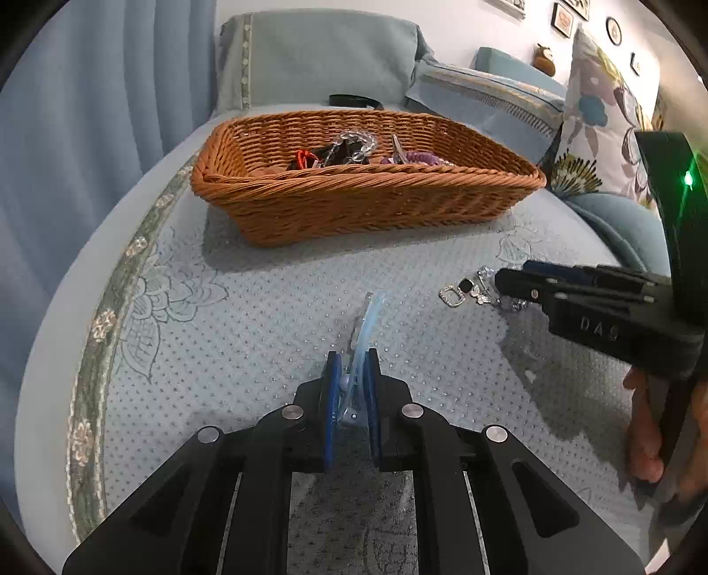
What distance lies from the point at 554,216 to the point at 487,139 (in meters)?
0.149

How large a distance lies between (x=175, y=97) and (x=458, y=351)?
33.47 inches

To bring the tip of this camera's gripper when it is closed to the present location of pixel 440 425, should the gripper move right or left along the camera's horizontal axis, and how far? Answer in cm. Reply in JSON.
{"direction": "right", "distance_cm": 2.4}

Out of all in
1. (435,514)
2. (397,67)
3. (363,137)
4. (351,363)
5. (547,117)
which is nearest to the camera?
(435,514)

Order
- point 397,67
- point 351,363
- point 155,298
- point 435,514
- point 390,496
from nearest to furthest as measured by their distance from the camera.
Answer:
1. point 435,514
2. point 390,496
3. point 351,363
4. point 155,298
5. point 397,67

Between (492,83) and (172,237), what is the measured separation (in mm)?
816

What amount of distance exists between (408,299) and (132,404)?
0.170 meters

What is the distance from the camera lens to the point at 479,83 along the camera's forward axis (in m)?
0.545

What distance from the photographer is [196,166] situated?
0.136m

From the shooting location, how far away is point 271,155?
0.257m

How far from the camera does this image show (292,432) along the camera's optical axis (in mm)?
68

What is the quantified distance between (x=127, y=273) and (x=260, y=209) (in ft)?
0.448

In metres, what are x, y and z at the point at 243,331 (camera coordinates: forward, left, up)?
(0.137, 0.060, -0.021)

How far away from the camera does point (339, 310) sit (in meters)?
0.151

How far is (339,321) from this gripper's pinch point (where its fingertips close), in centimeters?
2.6

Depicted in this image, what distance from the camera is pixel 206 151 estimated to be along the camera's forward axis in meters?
0.156

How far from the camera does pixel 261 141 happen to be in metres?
0.246

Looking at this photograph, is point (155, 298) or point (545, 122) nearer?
point (155, 298)

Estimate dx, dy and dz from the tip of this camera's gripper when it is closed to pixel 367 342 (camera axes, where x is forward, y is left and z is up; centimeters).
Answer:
(0.4, -0.7, 1.0)

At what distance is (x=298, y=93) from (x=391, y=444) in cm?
109.2

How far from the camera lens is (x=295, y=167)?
0.622 ft

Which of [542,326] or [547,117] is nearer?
[542,326]

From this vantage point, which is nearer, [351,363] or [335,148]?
[351,363]

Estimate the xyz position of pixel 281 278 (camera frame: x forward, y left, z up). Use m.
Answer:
(0.164, 0.045, 0.009)

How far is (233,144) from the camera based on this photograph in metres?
0.221

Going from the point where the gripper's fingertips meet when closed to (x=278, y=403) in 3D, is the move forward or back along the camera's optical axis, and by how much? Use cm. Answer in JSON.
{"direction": "back", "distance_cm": 1.8}

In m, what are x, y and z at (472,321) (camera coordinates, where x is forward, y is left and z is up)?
(0.152, -0.071, -0.017)
